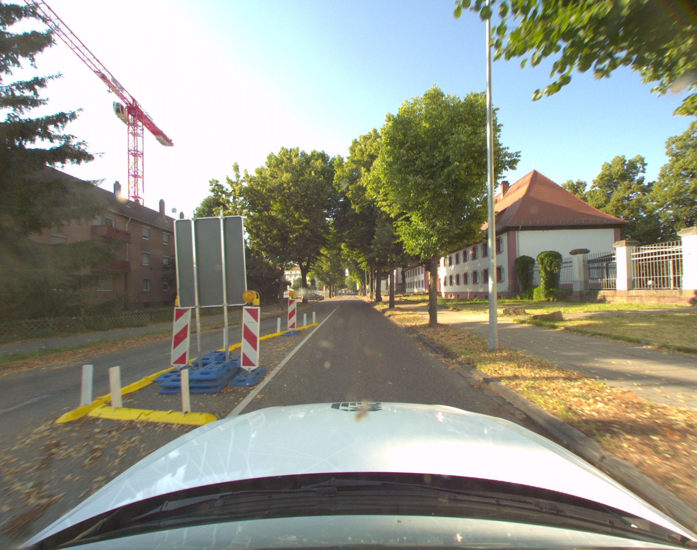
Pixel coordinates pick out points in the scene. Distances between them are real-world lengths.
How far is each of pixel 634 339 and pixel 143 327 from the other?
1730 cm

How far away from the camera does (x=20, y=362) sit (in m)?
6.95

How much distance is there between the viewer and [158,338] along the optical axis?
1044 centimetres

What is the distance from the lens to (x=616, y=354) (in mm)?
5914

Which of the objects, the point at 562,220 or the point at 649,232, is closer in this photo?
the point at 562,220

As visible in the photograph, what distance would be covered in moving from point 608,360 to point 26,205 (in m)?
17.9

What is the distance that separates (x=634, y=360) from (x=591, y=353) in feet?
2.38

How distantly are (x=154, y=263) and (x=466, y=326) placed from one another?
35.2 metres

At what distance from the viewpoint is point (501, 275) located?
31884 mm

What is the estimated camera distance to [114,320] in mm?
13128

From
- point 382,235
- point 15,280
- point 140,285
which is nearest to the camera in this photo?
point 15,280

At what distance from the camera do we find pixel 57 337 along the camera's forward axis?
35.1 ft

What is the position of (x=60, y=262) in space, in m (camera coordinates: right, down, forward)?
(-11.70, -0.48, 12.62)

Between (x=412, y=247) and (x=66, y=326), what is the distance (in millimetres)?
13070

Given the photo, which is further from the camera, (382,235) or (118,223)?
(118,223)

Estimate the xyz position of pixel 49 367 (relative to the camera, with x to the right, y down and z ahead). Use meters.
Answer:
(-6.70, 2.06, 6.87)

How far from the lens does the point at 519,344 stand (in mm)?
7270

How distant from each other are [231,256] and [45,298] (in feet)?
34.8

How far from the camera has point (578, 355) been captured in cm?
597

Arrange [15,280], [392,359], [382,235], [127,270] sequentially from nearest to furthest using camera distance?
[392,359], [15,280], [382,235], [127,270]

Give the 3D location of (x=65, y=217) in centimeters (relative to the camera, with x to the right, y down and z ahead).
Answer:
(-1174, -235, 1296)

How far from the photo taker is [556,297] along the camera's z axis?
22.7 metres

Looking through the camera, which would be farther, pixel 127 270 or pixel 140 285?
pixel 140 285
